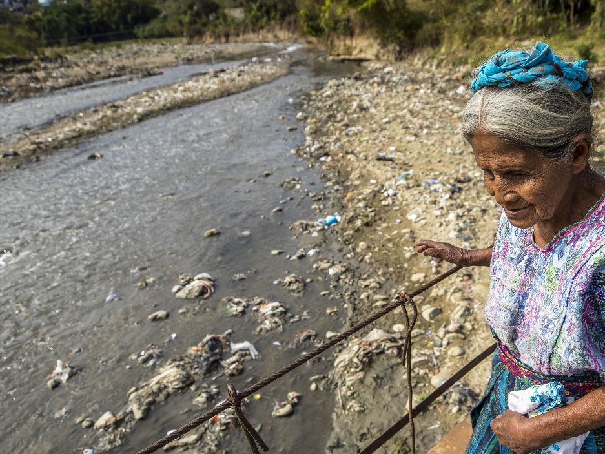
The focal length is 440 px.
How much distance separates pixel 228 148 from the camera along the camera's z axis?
394 inches

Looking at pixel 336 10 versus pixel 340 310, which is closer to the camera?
pixel 340 310

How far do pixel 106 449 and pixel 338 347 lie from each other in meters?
1.92

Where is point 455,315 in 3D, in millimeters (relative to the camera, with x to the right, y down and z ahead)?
(1307, 753, 3610)

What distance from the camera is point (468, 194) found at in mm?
5428

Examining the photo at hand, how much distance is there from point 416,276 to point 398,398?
1.46m

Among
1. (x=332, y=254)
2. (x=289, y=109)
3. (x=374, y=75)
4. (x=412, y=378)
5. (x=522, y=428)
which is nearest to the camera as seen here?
(x=522, y=428)

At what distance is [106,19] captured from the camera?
57.1m

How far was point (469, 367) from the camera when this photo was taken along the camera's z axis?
174 centimetres

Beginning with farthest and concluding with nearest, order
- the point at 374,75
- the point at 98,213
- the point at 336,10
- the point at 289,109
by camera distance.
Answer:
1. the point at 336,10
2. the point at 374,75
3. the point at 289,109
4. the point at 98,213

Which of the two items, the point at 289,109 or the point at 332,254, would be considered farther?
the point at 289,109

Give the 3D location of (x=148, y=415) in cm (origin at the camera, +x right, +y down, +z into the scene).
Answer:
(-122, 152, 368)

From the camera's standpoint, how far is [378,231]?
5.29 m

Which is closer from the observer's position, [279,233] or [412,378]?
[412,378]

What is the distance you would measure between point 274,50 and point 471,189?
26641mm

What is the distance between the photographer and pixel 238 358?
3985 mm

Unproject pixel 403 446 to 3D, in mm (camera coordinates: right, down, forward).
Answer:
(670, 1451, 2823)

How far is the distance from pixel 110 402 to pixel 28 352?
1463 mm

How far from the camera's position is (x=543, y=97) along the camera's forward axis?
803mm

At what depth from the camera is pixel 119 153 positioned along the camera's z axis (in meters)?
10.8

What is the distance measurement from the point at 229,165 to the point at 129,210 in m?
2.16

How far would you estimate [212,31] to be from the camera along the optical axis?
145ft

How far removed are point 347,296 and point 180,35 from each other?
5410cm
